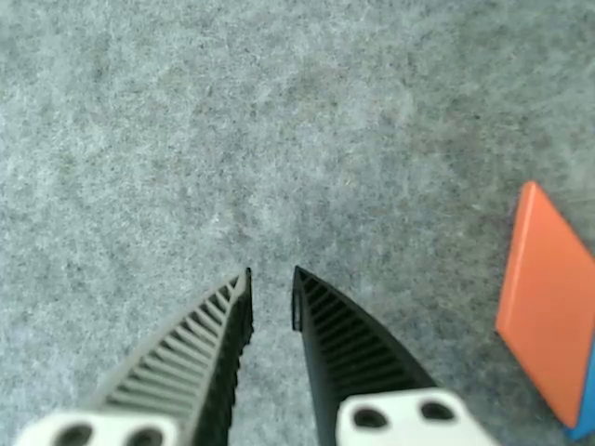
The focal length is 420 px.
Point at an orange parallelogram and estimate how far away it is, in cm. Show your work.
Location: (548, 325)
Edge pixels: (545, 193), (545, 400)
Size in the image = 400 - 193 = 207 px
True size ≈ 6.4 cm
Depth = focal length × true size / size in the image = 420 × 6.4 / 207 = 13.0 cm
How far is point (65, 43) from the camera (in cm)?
18.0
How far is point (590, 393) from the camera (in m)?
0.126
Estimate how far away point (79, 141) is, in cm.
17.7
